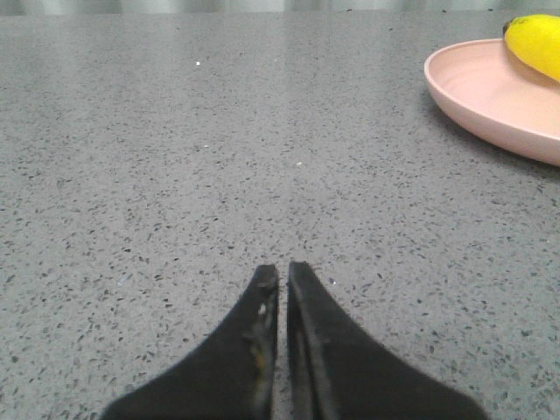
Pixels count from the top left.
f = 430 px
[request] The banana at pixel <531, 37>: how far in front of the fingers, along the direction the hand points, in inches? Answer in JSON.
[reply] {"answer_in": 9.9}
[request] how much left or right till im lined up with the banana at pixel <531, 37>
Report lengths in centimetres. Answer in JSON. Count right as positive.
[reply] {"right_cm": 19.5}
